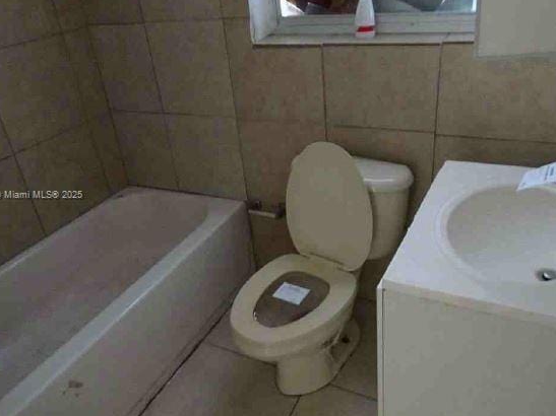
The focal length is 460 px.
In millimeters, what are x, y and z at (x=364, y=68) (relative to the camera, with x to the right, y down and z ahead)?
(282, -456, 1505)

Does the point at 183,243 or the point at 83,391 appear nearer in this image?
the point at 83,391

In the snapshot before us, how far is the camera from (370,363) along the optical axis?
68.9 inches

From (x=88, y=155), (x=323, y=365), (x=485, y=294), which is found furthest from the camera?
(x=88, y=155)

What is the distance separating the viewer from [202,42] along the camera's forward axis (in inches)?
67.9

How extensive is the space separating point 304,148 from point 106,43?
3.21ft

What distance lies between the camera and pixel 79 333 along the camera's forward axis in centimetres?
143

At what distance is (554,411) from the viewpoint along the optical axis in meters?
0.88

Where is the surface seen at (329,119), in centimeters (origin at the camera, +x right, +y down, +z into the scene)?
(18, -32, 165)

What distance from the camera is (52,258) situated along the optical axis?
6.27 feet

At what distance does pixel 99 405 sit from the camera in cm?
145

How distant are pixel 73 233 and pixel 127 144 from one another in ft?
1.56

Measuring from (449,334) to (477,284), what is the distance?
4.5 inches

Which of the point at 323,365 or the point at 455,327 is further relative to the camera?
the point at 323,365

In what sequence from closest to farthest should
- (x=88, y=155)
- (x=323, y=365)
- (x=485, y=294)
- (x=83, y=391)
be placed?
(x=485, y=294)
(x=83, y=391)
(x=323, y=365)
(x=88, y=155)

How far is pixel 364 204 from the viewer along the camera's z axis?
4.91 ft

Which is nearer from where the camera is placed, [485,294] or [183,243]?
[485,294]

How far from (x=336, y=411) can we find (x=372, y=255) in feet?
1.78

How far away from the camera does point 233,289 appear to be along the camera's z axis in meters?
2.05

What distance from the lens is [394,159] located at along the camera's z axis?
1.61m

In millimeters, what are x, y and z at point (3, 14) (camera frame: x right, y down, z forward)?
(-991, -699, 1630)

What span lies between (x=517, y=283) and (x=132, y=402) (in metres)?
1.30

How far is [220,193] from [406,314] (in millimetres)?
1255
